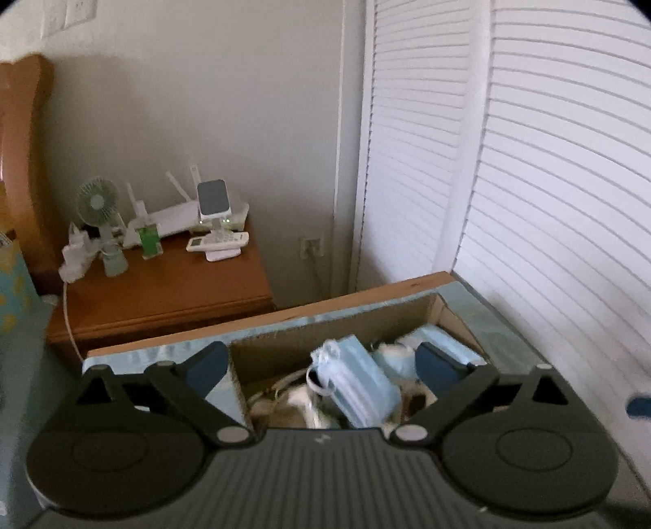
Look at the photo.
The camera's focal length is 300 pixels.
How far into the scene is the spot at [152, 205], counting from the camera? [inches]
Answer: ~28.8 in
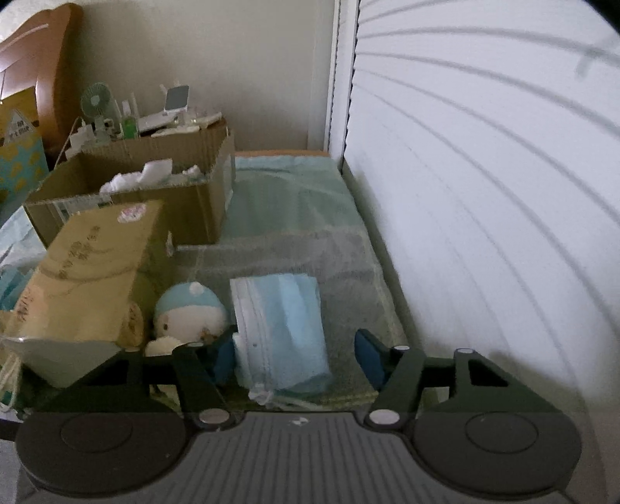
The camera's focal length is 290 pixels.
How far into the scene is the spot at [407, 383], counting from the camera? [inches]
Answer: ~2.8 in
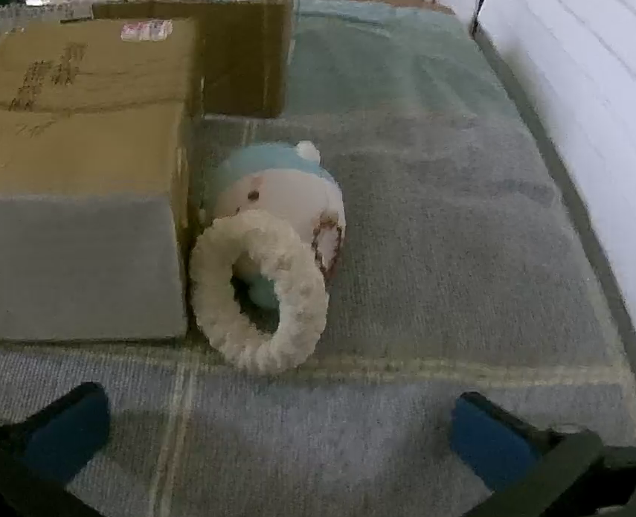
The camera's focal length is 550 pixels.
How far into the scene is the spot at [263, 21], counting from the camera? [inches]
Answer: ~9.2 in
